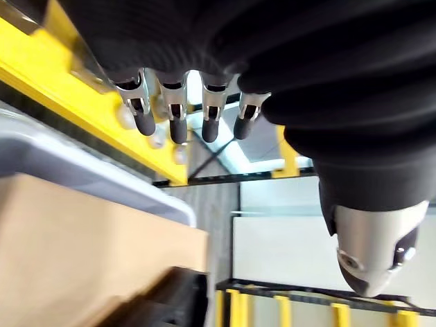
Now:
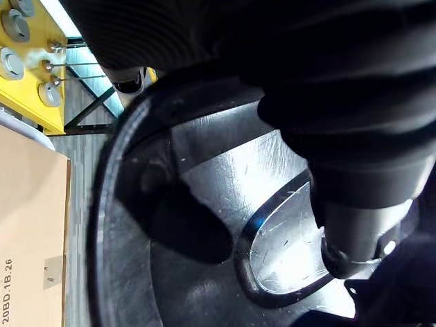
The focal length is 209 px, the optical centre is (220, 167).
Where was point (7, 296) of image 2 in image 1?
out of view
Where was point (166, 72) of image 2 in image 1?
on the gripper
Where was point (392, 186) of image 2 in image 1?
on the gripper
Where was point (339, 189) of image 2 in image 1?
on the gripper
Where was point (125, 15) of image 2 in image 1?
on the gripper
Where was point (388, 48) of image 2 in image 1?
on the gripper
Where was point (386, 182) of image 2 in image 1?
on the gripper
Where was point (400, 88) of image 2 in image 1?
on the gripper
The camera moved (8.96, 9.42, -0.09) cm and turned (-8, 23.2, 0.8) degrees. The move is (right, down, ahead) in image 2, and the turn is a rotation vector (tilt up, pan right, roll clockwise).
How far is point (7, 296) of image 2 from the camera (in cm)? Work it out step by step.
Same point in image 1: out of view, so can't triangulate
Depth by eye ≈ 21.4 cm
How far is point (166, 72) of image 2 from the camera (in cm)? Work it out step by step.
Same point in image 1: it moves with the camera, so can't triangulate
Depth by eye ≈ 6.6 cm
